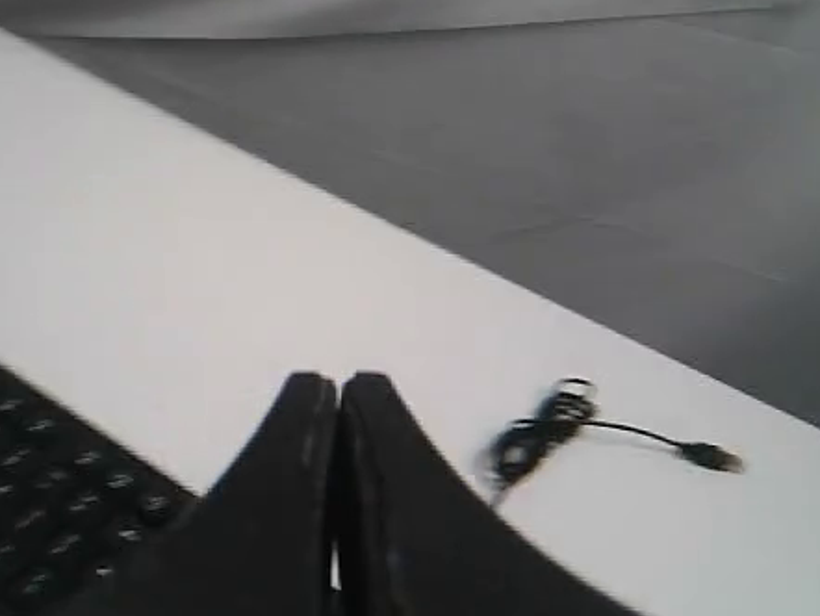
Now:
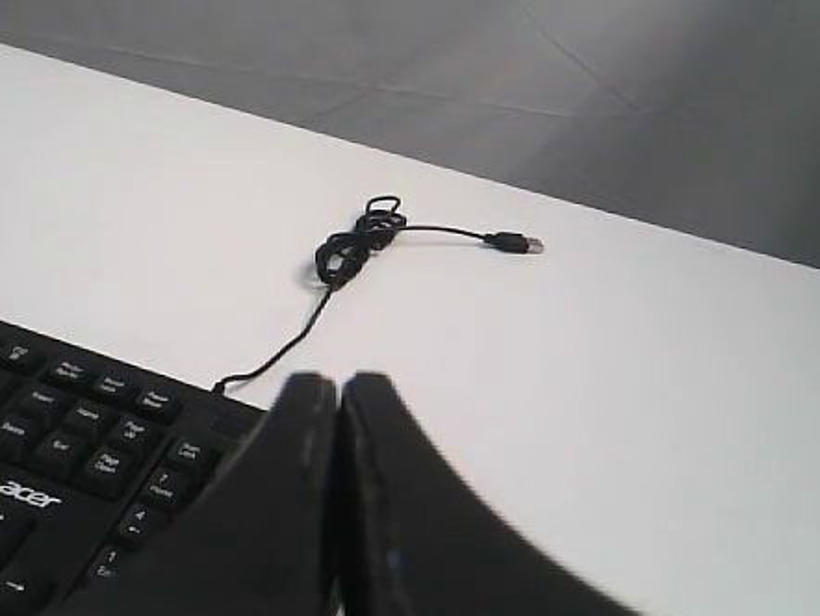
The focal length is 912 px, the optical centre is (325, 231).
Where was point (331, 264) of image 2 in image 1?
[508, 455]
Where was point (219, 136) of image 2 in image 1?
[410, 272]
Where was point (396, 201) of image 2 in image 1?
[585, 385]
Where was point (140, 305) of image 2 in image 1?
hidden
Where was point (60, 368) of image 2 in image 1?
hidden
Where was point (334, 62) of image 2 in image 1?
[545, 188]
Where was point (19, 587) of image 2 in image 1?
out of view
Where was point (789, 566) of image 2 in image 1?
out of view
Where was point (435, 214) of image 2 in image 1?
[628, 406]
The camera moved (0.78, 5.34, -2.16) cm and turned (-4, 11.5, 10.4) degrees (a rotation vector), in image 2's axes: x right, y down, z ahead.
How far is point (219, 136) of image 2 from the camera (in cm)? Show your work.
Same point in image 1: (410, 272)
Lens distortion: small
Corrected for the turn = (410, 272) rotated by (4, -11.5, -10.4) degrees = (227, 209)
Shift in y = 209 - 136 = 73 px
Pixels from centre = 209 - 231 = -22 px
Depth = (focal length * move down - pixels from centre * move ahead) / shift = (912 * 5.34 - (-22) * (-2.16)) / 73 = (4870.08 - 47.52) / 73 = 4822.56 / 73 = 66.1 cm
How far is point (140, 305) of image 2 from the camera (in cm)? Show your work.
Same point in image 1: hidden, so can't triangulate
Depth by eye ≈ 46.4 cm
